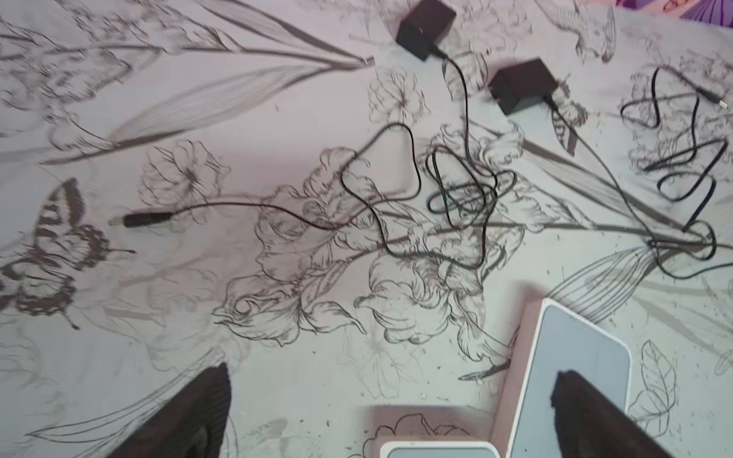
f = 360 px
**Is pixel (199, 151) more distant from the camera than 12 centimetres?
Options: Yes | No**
Yes

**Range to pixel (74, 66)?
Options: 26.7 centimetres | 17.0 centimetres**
26.7 centimetres

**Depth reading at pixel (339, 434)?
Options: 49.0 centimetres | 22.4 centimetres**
22.4 centimetres

